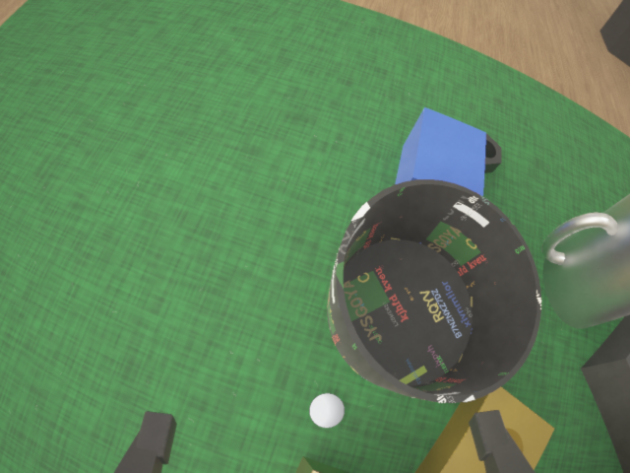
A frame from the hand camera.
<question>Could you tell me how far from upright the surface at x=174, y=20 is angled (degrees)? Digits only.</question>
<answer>90</answer>
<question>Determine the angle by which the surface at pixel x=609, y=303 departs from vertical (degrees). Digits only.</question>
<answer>1</answer>
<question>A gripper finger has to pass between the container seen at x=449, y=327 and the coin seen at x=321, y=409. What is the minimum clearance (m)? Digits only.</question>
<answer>0.020</answer>
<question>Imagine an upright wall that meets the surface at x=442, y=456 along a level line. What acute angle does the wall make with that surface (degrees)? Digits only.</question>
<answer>0</answer>
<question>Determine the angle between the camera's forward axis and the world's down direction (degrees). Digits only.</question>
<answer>24</answer>
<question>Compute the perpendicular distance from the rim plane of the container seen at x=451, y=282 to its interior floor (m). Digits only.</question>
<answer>0.068</answer>
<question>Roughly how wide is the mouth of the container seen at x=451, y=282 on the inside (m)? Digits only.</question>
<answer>0.121</answer>
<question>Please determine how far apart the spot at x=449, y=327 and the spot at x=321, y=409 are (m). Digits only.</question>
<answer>0.106</answer>
